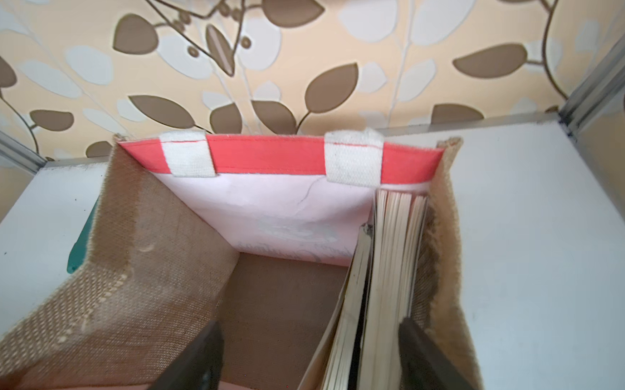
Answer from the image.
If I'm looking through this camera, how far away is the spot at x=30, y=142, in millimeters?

551 mm.

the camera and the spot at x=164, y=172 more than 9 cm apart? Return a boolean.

true

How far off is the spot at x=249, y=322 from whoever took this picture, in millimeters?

Around 324 mm.

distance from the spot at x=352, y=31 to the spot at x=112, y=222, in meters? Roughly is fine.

The distance is about 0.36 m.

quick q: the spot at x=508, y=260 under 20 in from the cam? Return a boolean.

true

